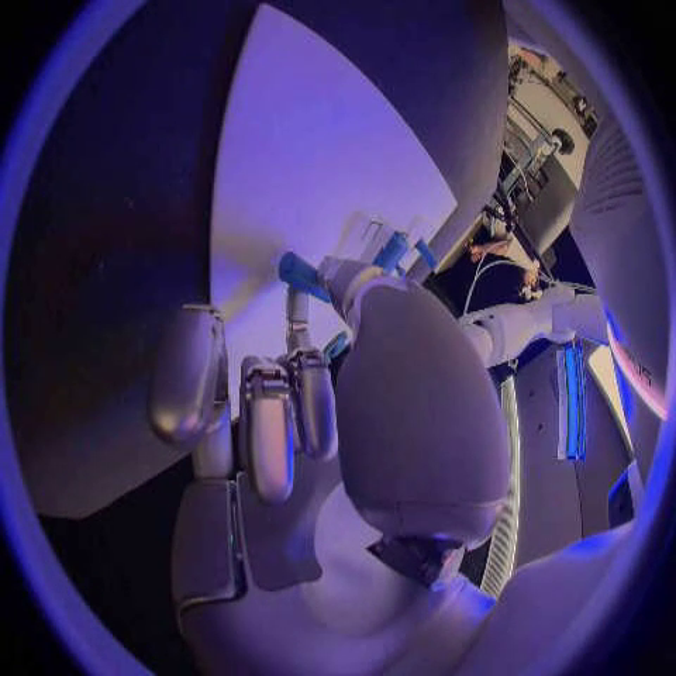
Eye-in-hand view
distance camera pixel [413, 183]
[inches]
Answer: 5.9 inches
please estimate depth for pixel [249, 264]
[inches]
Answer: 4.2 inches
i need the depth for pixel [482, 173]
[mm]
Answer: 251 millimeters
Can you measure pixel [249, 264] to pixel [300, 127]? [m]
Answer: 0.068 meters
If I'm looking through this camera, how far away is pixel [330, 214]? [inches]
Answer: 4.8 inches
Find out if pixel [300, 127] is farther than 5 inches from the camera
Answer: no
